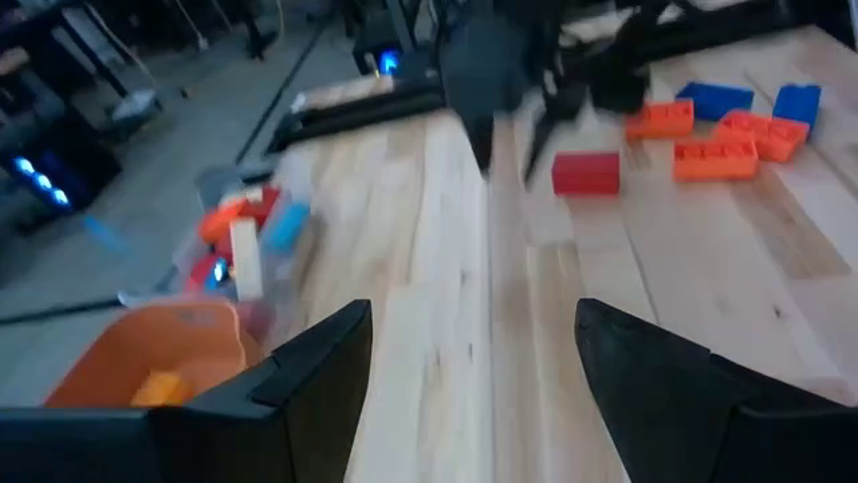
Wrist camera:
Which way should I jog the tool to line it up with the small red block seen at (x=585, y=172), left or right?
The lateral correction needed for the small red block seen at (x=585, y=172) is to the right.
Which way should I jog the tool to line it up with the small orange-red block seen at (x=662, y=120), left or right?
The lateral correction needed for the small orange-red block seen at (x=662, y=120) is to the right.
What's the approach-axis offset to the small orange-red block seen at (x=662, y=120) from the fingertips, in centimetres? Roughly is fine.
For the fingertips to be even with the small orange-red block seen at (x=662, y=120), the arm must advance 36 cm.
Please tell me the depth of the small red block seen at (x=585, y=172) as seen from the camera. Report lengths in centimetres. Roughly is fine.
The z-distance from the camera to the small red block seen at (x=585, y=172) is 41 cm.
